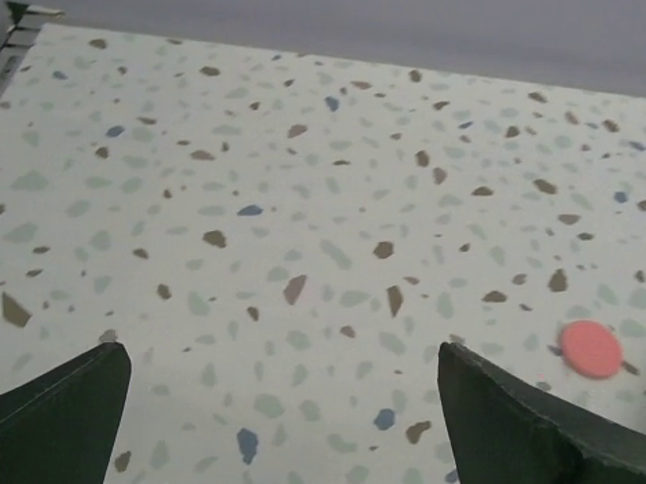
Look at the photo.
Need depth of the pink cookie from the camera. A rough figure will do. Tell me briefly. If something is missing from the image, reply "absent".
Estimated at 0.39 m.
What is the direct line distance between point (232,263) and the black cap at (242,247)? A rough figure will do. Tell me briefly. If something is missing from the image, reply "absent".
absent
